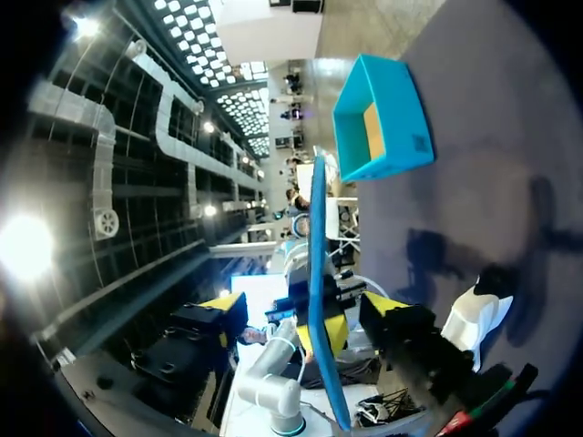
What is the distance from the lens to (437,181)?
0.360 metres

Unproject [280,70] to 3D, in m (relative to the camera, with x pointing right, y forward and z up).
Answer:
(-0.876, 5.230, 5.513)

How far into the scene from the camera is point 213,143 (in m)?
6.686

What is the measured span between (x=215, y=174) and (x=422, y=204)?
777.1 cm

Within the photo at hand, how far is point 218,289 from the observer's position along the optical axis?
21.233ft

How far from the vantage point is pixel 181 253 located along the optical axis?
5207 mm

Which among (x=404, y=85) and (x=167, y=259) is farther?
(x=167, y=259)

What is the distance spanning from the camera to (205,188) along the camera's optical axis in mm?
6479

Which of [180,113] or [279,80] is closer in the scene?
[180,113]

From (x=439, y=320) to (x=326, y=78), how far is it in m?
4.733

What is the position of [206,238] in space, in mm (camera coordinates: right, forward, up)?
(-3684, 6532, -564)

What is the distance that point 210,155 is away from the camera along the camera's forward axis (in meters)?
6.624

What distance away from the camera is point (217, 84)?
17.418ft

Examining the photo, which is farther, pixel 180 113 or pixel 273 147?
pixel 273 147

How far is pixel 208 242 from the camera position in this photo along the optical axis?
661.0 cm

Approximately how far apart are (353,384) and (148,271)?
5.370 metres

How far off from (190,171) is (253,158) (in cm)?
290.1

